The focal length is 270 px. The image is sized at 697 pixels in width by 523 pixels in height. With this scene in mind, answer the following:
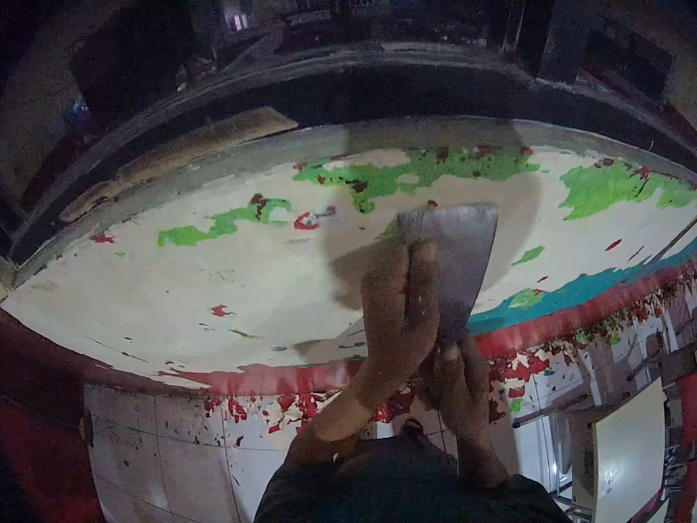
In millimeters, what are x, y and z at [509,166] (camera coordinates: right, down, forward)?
(101, -62, 141)

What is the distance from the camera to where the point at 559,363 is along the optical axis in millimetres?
1130

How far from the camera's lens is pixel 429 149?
13.3cm

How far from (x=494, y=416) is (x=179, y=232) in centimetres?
150.8

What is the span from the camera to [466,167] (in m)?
0.143

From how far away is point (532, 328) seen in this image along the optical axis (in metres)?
1.238

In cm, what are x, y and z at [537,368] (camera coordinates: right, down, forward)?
(104.7, 59.8, 114.3)

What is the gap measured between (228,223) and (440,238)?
0.143 meters

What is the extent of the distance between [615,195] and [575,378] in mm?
1600

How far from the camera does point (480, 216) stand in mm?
171

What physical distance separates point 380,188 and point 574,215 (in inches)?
8.05

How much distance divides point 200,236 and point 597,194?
1.106 feet

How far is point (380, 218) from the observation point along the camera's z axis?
178 mm

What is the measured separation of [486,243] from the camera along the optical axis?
0.178 m

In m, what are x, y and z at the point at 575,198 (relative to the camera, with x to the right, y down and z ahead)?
(0.197, -0.059, 0.168)

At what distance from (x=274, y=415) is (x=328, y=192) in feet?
4.540

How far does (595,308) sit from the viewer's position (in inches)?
46.50

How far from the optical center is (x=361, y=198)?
161mm
